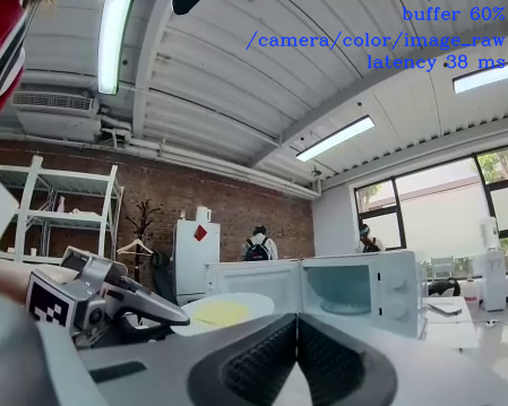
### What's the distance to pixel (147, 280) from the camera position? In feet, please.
6.5

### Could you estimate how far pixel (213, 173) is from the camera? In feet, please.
9.4

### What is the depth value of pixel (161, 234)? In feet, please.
7.3

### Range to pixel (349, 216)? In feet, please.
9.7

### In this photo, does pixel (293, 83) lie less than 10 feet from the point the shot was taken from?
Yes

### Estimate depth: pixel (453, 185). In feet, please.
5.1

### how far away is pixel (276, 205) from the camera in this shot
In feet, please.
11.0

